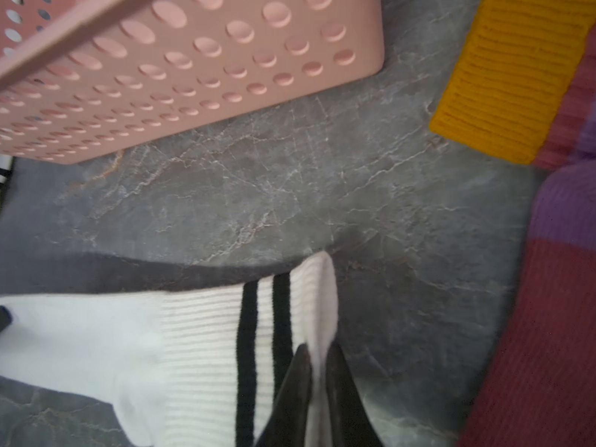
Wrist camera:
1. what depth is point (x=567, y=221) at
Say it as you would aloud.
eighty-three millimetres
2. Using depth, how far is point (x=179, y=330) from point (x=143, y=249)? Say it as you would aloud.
sixty-eight millimetres
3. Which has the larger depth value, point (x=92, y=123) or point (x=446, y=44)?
point (x=92, y=123)
